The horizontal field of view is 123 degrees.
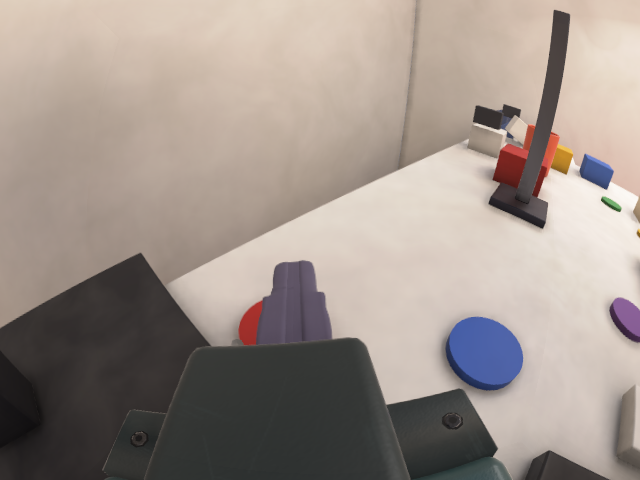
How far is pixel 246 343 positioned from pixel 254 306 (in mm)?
33

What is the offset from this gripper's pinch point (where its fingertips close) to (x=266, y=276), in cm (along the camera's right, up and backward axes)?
(-3.0, -1.1, -7.6)

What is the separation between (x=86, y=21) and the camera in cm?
44.2

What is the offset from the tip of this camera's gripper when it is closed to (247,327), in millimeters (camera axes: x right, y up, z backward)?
(-34, -39, -21)

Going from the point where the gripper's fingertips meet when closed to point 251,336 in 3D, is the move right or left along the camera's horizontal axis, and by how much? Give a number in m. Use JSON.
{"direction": "left", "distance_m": 0.030}

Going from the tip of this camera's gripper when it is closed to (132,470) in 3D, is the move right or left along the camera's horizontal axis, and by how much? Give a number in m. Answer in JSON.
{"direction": "left", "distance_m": 0.023}

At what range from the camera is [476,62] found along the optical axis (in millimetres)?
1329

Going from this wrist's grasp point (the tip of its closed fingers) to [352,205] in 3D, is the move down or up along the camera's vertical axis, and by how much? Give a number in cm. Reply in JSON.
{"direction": "up", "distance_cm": 6.1}

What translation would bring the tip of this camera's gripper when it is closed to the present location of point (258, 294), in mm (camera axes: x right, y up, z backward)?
(-34, -23, -58)

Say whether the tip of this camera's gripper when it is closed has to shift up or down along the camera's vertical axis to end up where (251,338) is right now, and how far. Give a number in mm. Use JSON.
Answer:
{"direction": "down", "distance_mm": 44}

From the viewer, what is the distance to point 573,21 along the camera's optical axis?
82.1 cm

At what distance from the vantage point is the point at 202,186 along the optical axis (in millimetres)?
972

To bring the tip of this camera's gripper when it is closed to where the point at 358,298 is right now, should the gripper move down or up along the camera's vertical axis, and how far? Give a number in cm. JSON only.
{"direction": "down", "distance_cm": 2.6}

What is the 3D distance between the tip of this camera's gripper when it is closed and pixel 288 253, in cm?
10.4

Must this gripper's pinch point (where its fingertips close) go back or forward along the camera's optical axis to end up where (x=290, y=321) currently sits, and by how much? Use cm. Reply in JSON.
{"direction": "back", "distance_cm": 5.8}

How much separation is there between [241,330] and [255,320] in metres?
0.01

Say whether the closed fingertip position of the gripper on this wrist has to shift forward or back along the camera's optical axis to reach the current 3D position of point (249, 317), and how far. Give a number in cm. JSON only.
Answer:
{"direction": "forward", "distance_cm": 2.9}

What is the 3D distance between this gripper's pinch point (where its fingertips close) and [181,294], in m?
0.11

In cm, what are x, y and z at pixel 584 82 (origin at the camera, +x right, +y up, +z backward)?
(136.4, 81.2, -94.5)
